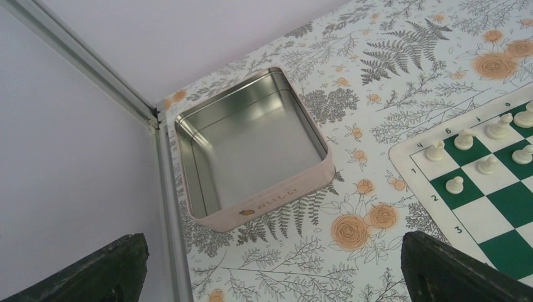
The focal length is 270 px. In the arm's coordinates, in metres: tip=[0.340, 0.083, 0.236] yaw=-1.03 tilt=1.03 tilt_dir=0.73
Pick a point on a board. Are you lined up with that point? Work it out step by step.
Board: pixel (482, 217)
Going straight down, the gripper lands at: (340, 297)
Error right in the picture ≈ 0.150 m
Error up in the picture ≈ 0.067 m
Picture right, in the arm's axes = (cos(yaw), sin(yaw)) = (cos(-1.03), sin(-1.03)) = (0.515, -0.857)
Picture up, in the arm's axes = (-sin(yaw), cos(yaw)) = (0.857, 0.515)
Move = error right · picture right + error up · picture up = 0.150 · (0.515, -0.857) + 0.067 · (0.857, 0.515) = (0.135, -0.094) m
Target = tip + move = (0.340, 0.083) + (0.135, -0.094) = (0.475, -0.011) m
Length of the move = √(0.135² + (-0.094)²) = 0.165 m
Lined up (within 0.02 m)? 0.165 ≥ 0.02, so no
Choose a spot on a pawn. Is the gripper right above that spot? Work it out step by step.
Pawn: pixel (518, 153)
Going straight down, the gripper lands at: (340, 297)
Error right in the picture ≈ 0.204 m
Error up in the picture ≈ 0.128 m
Picture right, in the arm's axes = (cos(yaw), sin(yaw)) = (cos(-1.03), sin(-1.03)) = (0.515, -0.857)
Picture up, in the arm's axes = (-sin(yaw), cos(yaw)) = (0.857, 0.515)
Move = error right · picture right + error up · picture up = 0.204 · (0.515, -0.857) + 0.128 · (0.857, 0.515) = (0.215, -0.109) m
Target = tip + move = (0.340, 0.083) + (0.215, -0.109) = (0.555, -0.026) m
Length of the move = √(0.215² + (-0.109)²) = 0.241 m
Lined up (within 0.02 m)? 0.241 ≥ 0.02, so no
